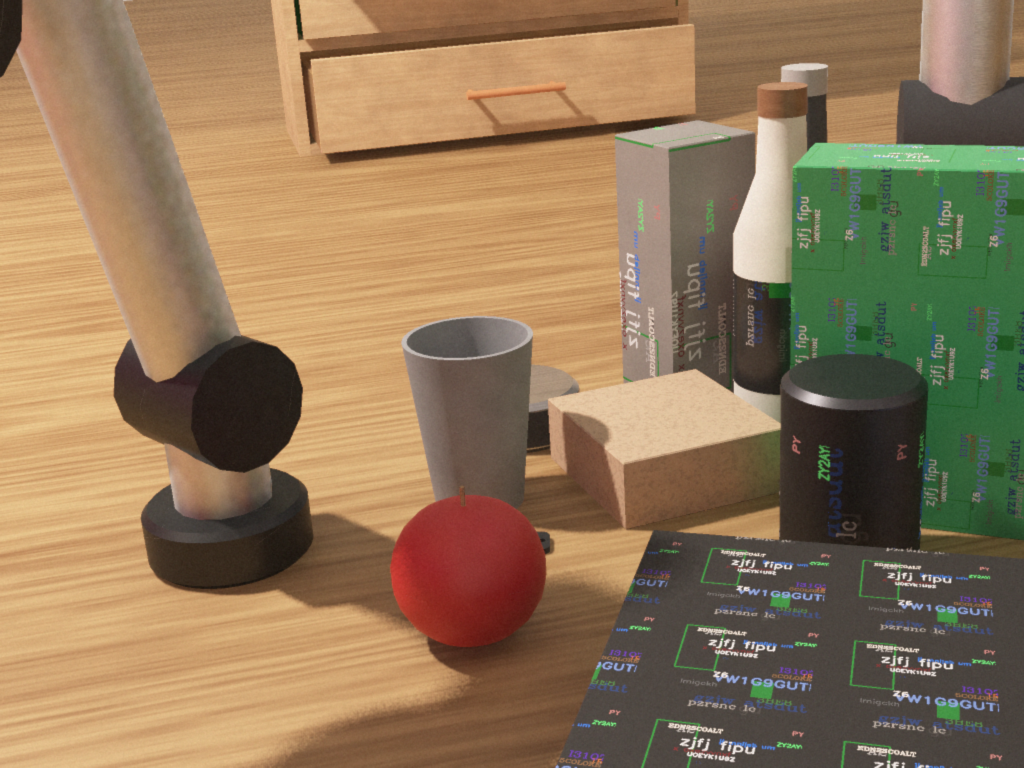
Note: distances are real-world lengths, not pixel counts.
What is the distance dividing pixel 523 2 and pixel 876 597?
1450 mm

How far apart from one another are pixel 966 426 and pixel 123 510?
51.3 cm

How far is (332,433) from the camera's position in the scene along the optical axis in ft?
3.129

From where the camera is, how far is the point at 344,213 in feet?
5.154

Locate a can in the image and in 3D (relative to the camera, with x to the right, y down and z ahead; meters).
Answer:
(852, 452), at (0.170, 0.034, 0.673)

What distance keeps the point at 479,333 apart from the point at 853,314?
0.229 metres

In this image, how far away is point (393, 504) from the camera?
841mm

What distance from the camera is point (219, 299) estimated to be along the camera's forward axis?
72.2cm

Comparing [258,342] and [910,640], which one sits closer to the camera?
[910,640]

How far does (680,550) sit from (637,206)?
1.082 feet

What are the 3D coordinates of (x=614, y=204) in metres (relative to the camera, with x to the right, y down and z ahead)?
(0.116, -0.204, 1.530)

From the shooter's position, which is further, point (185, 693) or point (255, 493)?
point (255, 493)

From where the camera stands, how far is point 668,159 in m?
0.866

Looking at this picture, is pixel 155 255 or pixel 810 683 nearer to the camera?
pixel 810 683

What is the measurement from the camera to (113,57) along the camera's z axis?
0.646 meters

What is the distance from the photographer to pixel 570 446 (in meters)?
0.851

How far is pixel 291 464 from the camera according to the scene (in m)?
0.908

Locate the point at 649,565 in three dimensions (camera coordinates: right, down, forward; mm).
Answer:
(65, 86, 637)
